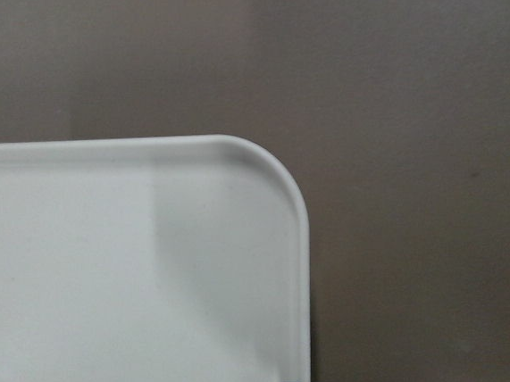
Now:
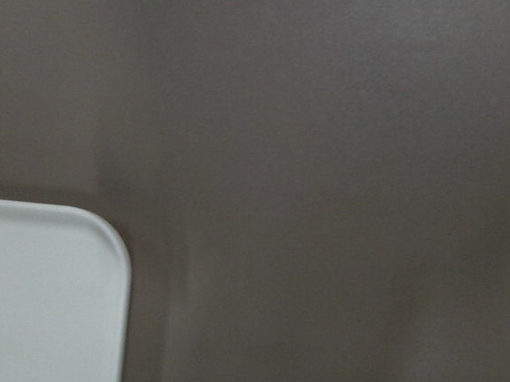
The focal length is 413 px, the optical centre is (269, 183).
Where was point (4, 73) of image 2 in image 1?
out of view
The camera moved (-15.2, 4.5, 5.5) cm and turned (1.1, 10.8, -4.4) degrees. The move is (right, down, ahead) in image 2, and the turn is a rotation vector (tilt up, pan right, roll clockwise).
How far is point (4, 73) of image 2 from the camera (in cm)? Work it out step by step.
Match in image 1: out of view, so can't triangulate
Depth ≈ 22.2 cm
